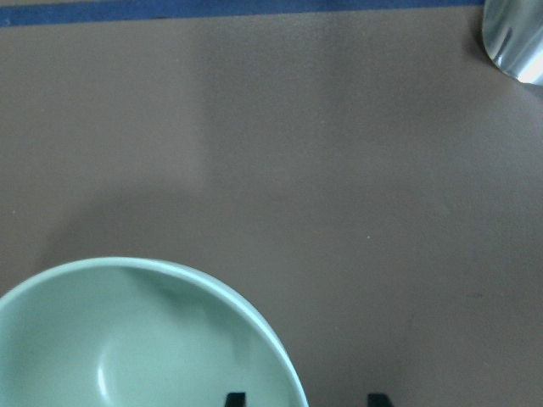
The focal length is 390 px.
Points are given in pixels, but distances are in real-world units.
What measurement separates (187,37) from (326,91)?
2.79 inches

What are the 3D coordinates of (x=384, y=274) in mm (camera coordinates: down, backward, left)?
(34, -185, -53)

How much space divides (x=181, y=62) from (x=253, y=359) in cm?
14.3

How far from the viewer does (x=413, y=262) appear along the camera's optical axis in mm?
183

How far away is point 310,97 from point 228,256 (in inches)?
3.34

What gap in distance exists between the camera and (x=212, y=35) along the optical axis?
0.611ft

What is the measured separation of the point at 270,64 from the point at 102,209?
0.109 meters

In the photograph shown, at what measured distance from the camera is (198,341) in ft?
0.597

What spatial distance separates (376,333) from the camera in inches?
7.32

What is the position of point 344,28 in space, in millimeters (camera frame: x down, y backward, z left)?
(-80, -181, -33)

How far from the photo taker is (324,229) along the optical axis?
7.32 inches

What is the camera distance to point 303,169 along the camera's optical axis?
0.185 metres

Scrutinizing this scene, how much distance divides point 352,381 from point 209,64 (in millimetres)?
166

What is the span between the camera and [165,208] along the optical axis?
19.2cm

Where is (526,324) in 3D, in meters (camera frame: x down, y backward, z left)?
(0.056, -0.180, -0.117)

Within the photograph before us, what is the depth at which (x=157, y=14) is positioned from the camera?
7.41 inches

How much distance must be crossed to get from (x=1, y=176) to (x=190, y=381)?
13.9 cm

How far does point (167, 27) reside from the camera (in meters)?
0.188
